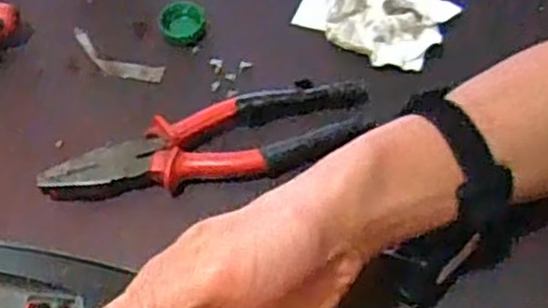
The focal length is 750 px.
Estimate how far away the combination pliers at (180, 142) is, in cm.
48.3
